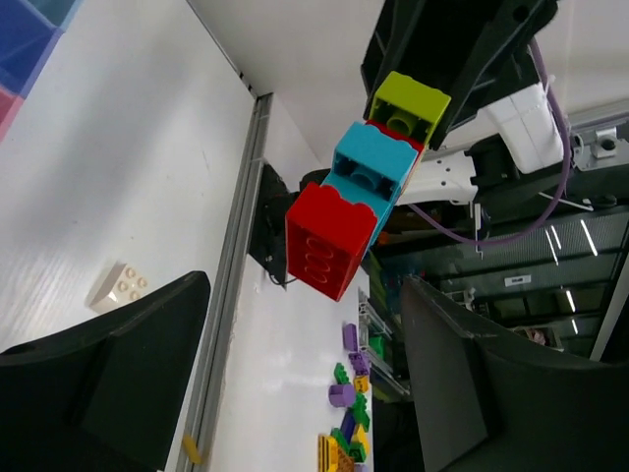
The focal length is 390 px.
Prompt: If the image is split into two equal columns numbered 0 and 1 from the left, which holds the blue bin @ (29, 36), column 0 or column 1?
Response: column 0

Prompt: If the image centre were the origin and the x-axis pointed right, would the blue bin @ (29, 36)'s x value be positive or negative?
Response: negative

